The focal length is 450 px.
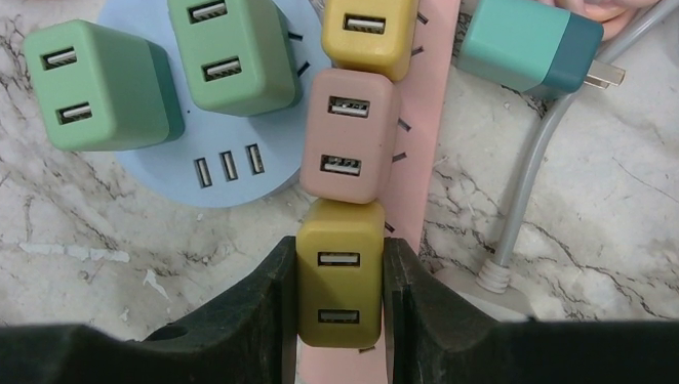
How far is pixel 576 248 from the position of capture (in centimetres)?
19.7

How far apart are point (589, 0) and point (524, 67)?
50 millimetres

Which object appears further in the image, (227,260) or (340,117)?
(227,260)

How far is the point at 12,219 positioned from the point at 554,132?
0.913ft

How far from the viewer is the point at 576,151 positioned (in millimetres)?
192

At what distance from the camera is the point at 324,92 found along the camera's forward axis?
0.134 meters

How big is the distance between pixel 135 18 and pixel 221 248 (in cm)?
11.1

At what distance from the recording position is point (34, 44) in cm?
14.7

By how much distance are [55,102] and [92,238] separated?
11.0 cm

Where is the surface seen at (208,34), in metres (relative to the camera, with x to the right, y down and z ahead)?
(-0.040, -0.048, 0.137)

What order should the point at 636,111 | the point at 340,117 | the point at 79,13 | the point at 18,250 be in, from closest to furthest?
the point at 340,117, the point at 636,111, the point at 79,13, the point at 18,250

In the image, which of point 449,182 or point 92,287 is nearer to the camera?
point 449,182

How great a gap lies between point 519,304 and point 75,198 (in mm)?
225

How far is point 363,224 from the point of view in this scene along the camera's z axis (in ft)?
0.425

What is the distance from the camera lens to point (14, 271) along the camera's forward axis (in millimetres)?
249

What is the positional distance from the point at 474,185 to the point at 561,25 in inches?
3.06

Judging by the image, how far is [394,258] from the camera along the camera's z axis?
118mm

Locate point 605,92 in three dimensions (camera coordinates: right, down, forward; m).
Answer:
(0.117, -0.044, 0.187)

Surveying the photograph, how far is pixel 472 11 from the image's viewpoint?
0.192 m

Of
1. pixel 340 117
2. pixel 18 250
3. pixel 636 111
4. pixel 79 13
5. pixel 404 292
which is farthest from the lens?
pixel 18 250

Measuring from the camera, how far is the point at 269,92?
0.144 metres

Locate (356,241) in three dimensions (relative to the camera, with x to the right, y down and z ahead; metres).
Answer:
(0.005, 0.014, 0.128)

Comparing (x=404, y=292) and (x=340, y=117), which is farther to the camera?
(x=340, y=117)
